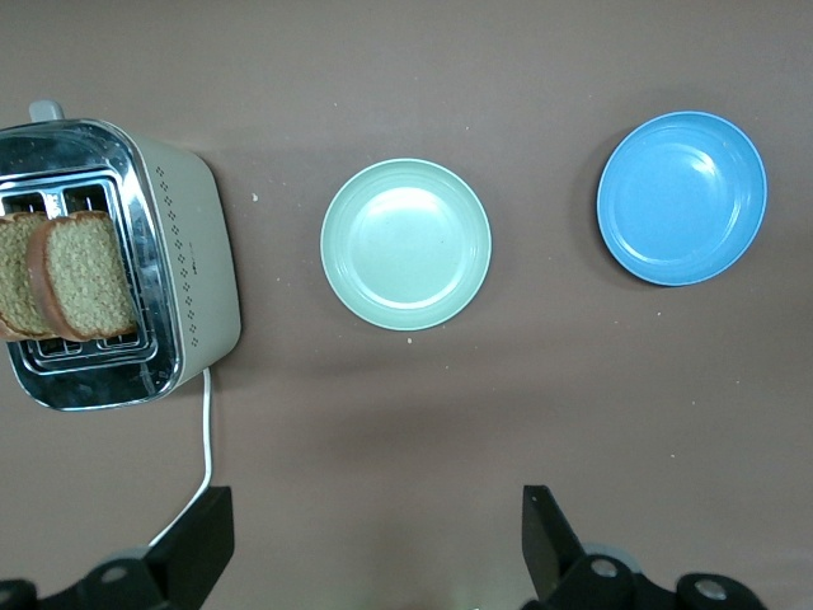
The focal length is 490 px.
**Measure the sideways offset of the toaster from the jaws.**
I'd say 201 mm to the left.

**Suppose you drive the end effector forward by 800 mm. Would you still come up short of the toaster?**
No.

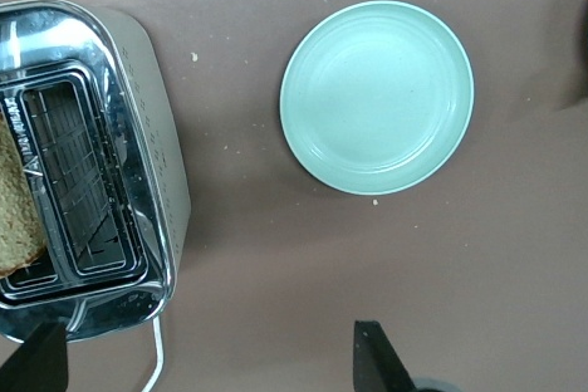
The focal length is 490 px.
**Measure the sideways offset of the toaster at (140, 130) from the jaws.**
I'd say 61 mm to the left.

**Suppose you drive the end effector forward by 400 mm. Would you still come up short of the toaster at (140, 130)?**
No.

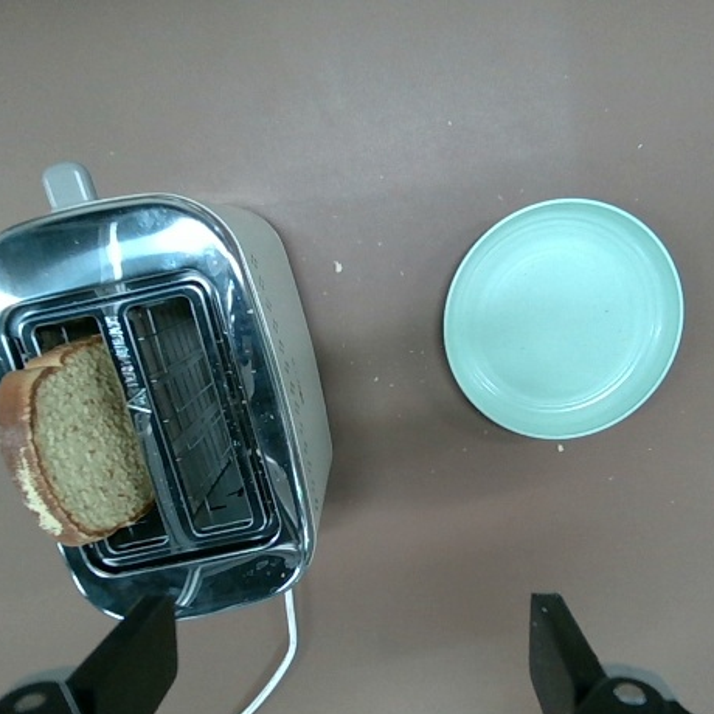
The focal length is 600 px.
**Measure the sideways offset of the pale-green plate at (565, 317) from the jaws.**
I'd say 156 mm to the right.

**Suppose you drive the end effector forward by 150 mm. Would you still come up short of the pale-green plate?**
Yes.

